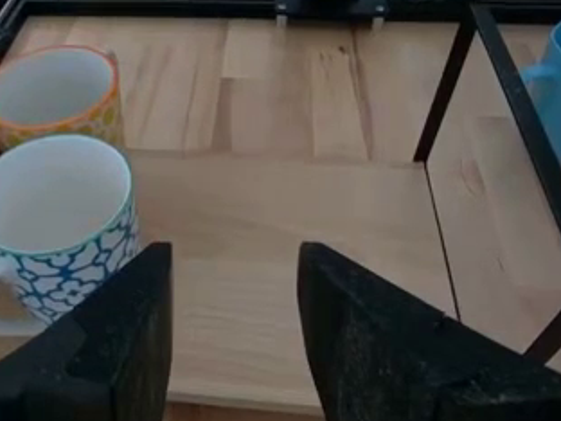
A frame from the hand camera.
From the viewpoint of this photo, the point at (479, 243) is 0.47 metres away.
The point at (322, 144) sits 0.54 metres from the camera.
The distance between the lens and the point at (45, 195) is 0.28 metres.
The point at (259, 245) is at a depth of 0.40 metres.
